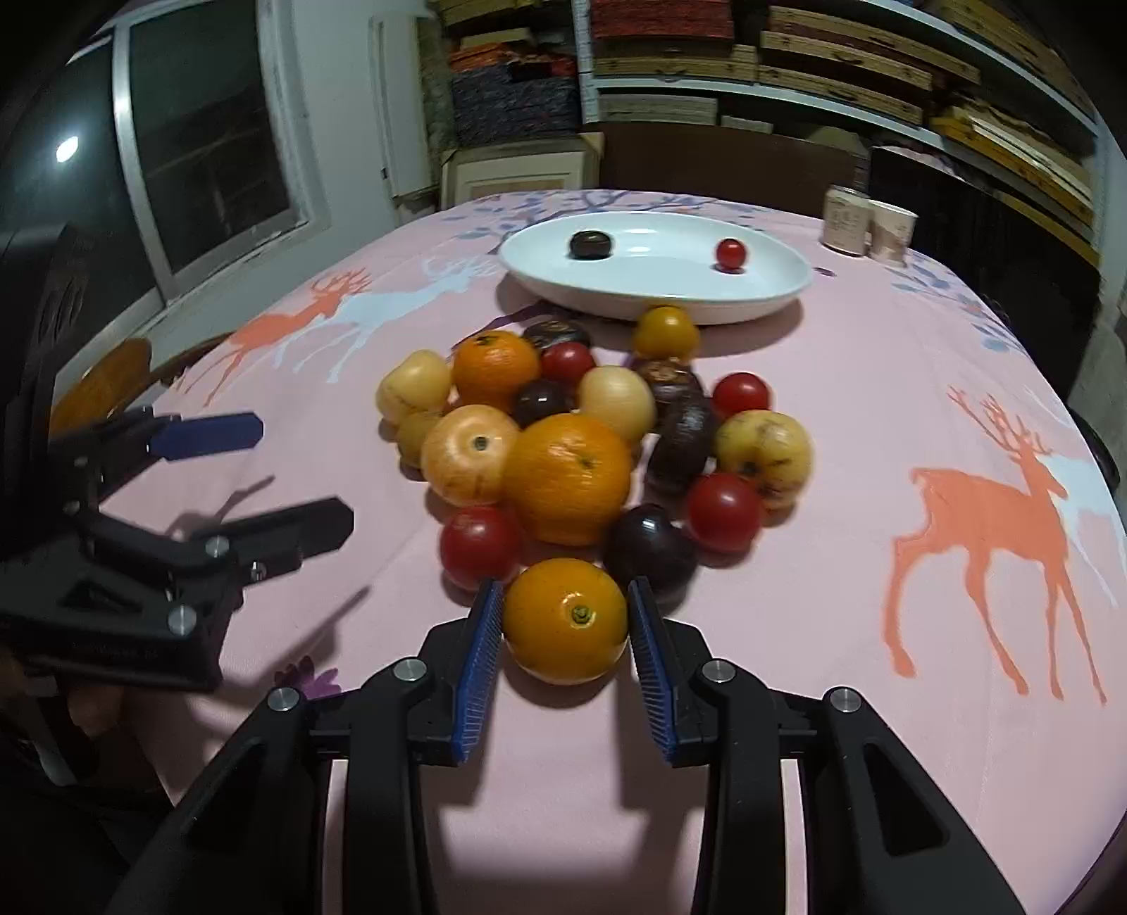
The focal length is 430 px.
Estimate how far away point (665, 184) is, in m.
1.146
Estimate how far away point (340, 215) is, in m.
1.145
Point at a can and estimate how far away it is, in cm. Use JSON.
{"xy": [847, 207], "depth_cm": 38.4}
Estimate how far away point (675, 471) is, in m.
0.159
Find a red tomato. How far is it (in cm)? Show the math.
Location: (725, 509)
Edges: (724, 472), (724, 552)
Apparent size = 552 - 472 = 80 px
True size: about 2.9 cm
Distance = focal length * true size / apparent size = 430 * 2.9 / 80 = 15.6 cm
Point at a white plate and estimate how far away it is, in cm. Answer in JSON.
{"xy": [663, 255], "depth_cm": 36.7}
